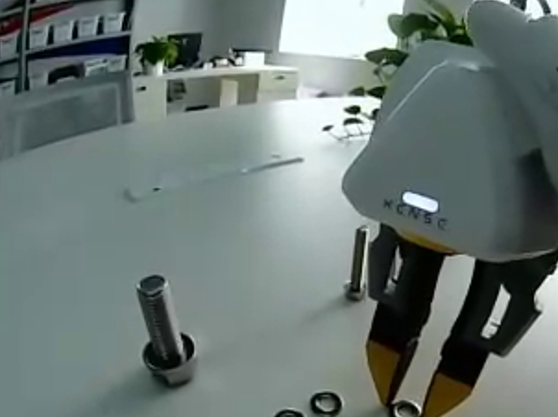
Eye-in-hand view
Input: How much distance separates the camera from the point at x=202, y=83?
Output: About 397.3 cm
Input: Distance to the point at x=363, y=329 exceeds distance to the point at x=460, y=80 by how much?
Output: About 18.2 cm
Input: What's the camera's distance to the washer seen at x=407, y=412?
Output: About 19.6 cm
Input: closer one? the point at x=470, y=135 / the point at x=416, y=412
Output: The point at x=470, y=135
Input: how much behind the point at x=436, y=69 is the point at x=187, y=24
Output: About 529.3 cm
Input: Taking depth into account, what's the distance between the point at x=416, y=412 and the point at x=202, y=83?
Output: About 414.7 cm
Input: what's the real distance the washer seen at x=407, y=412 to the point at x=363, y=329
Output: About 8.1 cm
